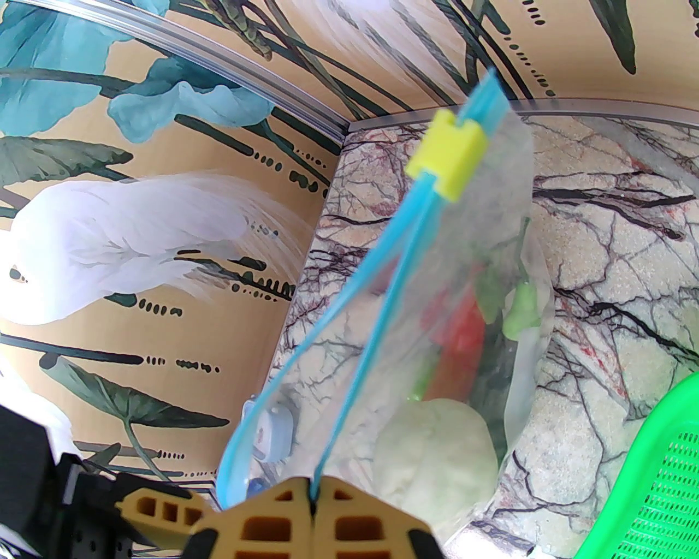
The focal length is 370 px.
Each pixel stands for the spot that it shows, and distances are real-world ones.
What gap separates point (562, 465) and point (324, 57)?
553mm

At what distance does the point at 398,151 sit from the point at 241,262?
0.306 m

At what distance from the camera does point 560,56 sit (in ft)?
0.815

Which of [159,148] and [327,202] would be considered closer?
[159,148]

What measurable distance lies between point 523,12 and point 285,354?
22.01 inches

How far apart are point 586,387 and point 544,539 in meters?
0.145

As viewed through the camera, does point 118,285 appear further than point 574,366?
Yes

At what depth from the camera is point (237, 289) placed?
0.604 m

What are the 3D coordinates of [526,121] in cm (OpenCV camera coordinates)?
(24.2, -18.5, 33.5)

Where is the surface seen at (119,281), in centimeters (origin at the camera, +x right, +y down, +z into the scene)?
(-28.9, -0.1, 48.7)

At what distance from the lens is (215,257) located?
1.874ft

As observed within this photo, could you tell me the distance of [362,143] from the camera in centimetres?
55.0

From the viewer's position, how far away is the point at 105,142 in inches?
17.02

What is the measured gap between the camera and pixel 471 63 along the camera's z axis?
33.7 cm

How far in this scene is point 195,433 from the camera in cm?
60.3

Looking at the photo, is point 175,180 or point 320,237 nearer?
point 175,180

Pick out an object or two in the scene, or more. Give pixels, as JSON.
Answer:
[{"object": "zipper", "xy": [481, 98]}]

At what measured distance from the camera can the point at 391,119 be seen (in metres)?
0.528
